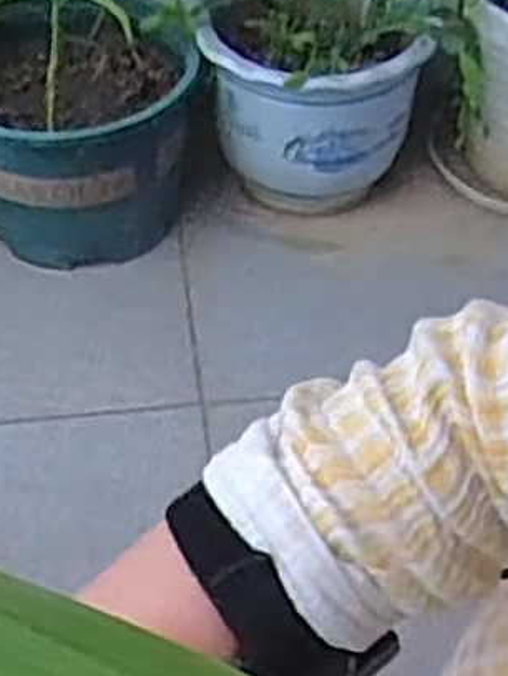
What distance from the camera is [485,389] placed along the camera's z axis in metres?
0.352

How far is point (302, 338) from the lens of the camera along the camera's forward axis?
1.039m

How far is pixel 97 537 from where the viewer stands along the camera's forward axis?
84.3cm

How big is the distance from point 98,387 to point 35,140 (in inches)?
8.42

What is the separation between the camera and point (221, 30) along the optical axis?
1.048 metres

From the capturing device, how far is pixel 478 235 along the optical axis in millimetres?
1117

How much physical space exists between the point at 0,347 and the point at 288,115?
1.092 ft

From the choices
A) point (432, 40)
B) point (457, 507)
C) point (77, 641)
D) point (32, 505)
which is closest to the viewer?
point (77, 641)

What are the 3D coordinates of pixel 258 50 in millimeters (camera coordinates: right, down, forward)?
(4, -275, 1079)

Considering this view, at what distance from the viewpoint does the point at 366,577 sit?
357mm

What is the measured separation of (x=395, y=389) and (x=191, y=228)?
0.729 metres

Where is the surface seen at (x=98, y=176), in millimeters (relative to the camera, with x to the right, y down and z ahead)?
(-138, -143, 998)

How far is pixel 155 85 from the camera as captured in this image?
1.045 m

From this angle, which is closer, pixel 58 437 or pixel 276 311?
pixel 58 437

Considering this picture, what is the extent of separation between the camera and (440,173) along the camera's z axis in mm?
1137

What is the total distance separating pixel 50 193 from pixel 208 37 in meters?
0.208

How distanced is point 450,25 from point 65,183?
0.363 metres

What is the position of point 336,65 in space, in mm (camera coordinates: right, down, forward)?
(75, -250, 1033)

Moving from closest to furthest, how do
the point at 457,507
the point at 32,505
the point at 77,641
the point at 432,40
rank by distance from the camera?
the point at 77,641, the point at 457,507, the point at 32,505, the point at 432,40

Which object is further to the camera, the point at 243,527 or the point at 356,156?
the point at 356,156

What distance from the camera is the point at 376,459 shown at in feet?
1.171

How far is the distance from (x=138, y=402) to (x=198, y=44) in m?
0.346

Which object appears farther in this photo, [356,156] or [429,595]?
[356,156]
